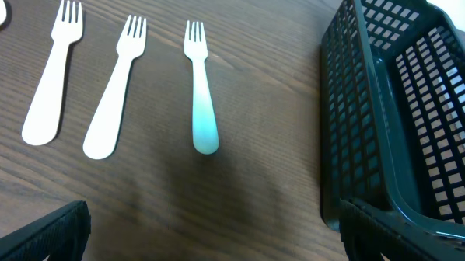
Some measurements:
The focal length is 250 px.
Straight-line range from the fingertips to the fork at (101,139): 14.0 cm.
Relative to the end effector, the black basket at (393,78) falls on the right.
The black basket lies ahead of the gripper tips, along the gripper axis, by 25.1 cm.
